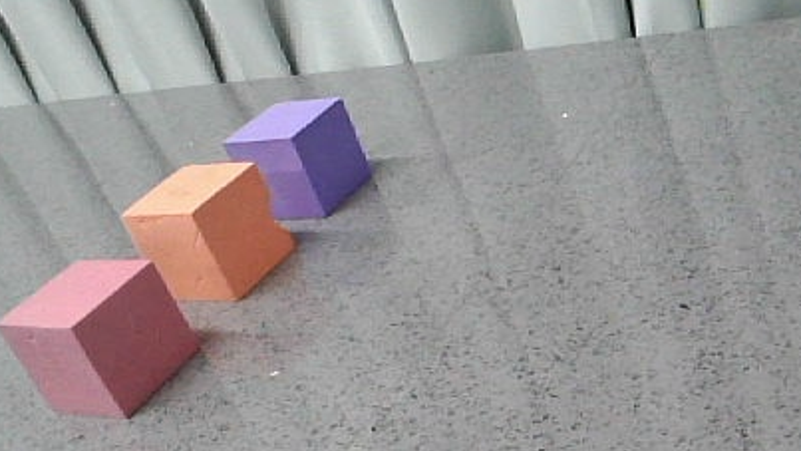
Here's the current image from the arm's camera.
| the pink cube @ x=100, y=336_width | 8.2 cm |
